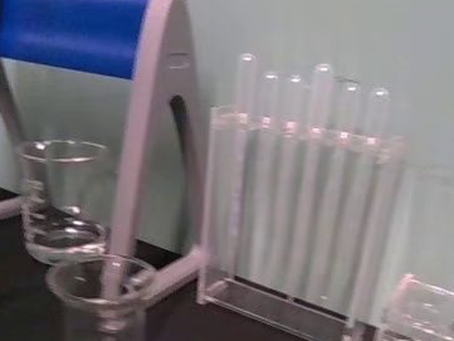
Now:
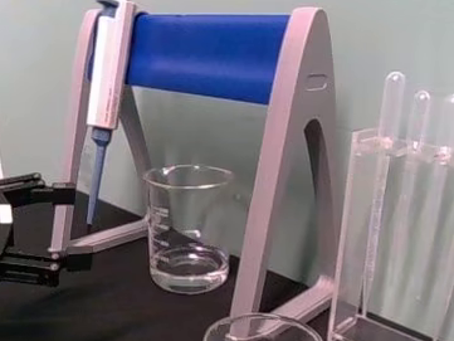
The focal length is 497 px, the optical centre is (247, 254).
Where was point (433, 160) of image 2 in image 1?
[281, 134]
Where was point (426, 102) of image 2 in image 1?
[274, 82]
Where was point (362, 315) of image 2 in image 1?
[230, 278]
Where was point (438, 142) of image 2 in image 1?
[285, 118]
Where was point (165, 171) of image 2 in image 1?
[38, 145]
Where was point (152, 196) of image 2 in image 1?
[26, 170]
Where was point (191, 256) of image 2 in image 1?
[70, 230]
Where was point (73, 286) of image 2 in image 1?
out of view
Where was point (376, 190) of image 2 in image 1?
[236, 162]
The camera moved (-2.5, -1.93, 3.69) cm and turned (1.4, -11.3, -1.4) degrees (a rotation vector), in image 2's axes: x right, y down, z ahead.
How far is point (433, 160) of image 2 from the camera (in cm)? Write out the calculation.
Same point in image 1: (281, 134)
Lens distortion: small
Corrected for the turn = (281, 134) rotated by (-1.4, 11.3, 1.4) degrees = (385, 145)
Shift in x = 385 - 433 = -48 px
Pixels from centre = 385 - 247 = 138 px
Depth = (focal length * move right - pixels from centre * move ahead) / shift = (497 * (-2.5) - 138 * 3.69) / (-48) = (-1242.5 - 509.22) / (-48) = -1751.72 / (-48) = 36.5 cm
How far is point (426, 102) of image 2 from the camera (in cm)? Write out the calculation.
Same point in image 1: (274, 82)
Lens distortion: small
Corrected for the turn = (274, 82) rotated by (-1.4, 11.3, 1.4) degrees = (378, 92)
Shift in x = 378 - 426 = -48 px
Pixels from centre = 378 - 247 = 131 px
Depth = (focal length * move right - pixels from centre * move ahead) / shift = (497 * (-2.5) - 131 * 3.69) / (-48) = (-1242.5 - 483.39) / (-48) = -1725.89 / (-48) = 36.0 cm
